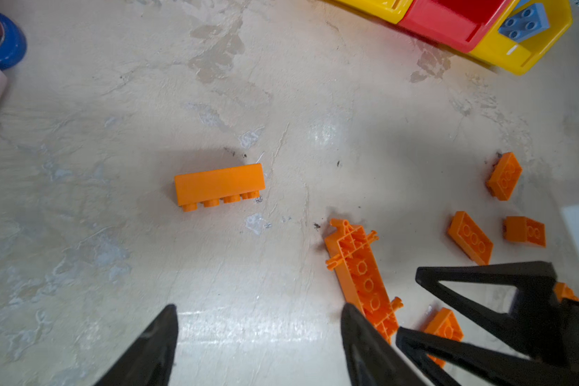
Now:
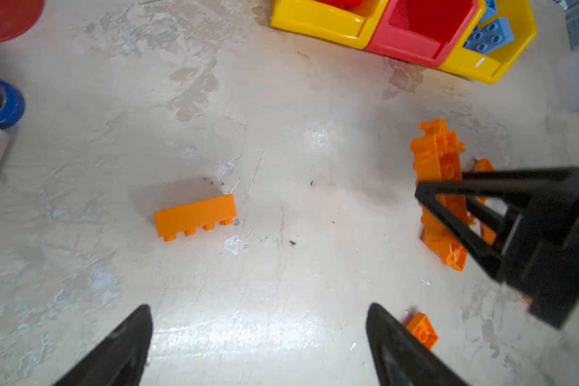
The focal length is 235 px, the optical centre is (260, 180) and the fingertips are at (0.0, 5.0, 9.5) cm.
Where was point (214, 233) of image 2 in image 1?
[235, 208]
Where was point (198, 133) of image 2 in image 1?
[220, 98]
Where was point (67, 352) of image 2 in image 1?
[67, 333]
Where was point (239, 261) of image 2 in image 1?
[260, 241]
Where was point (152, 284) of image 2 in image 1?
[165, 261]
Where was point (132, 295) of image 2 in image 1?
[142, 272]
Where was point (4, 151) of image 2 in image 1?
[0, 96]
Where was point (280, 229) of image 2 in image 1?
[304, 210]
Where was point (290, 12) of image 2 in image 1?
out of view
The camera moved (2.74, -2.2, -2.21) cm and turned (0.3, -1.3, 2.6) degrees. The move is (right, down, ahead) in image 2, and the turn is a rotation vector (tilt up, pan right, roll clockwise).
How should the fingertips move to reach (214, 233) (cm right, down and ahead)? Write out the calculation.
Same point in image 1: (235, 208)
Lens distortion: small
With the camera's turn undone = (235, 208) rotated by (-0.3, 1.3, -2.6) degrees = (242, 210)
Parallax in x = 242 - 214 = 28 px
Pixels from centre = 242 - 260 = -18 px
Depth = (focal length * move right - pixels from centre * move ahead) / parallax = (235 * 2.74 - (-18) * (-2.21)) / 28 = (643.9 - 39.78) / 28 = 604.12 / 28 = 21.6 cm
Right of the camera ≈ -4.2 cm
Down from the camera ≈ 4.5 cm
Offset = (right, down, depth) - fingertips = (-4.2, 4.5, 21.6) - (0.0, 5.0, 9.5) = (-4.2, -0.5, 12.1) cm
Between the fingers? no
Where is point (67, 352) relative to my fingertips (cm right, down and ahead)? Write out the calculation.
Same point in image 1: (67, 333)
Lens distortion: small
With the camera's turn undone = (67, 333) rotated by (-0.3, 1.3, -2.6) degrees = (82, 340)
Parallax in x = 82 - 67 = 15 px
Pixels from centre = 82 - 260 = -178 px
Depth = (focal length * move right - pixels from centre * move ahead) / parallax = (235 * 2.74 - (-178) * (-2.21)) / 15 = (643.9 - 393.38) / 15 = 250.52 / 15 = 16.7 cm
Right of the camera ≈ -13.7 cm
Down from the camera ≈ 11.5 cm
Offset = (right, down, depth) - fingertips = (-13.7, 11.5, 16.7) - (0.0, 5.0, 9.5) = (-13.7, 6.5, 7.2) cm
Between the fingers? no
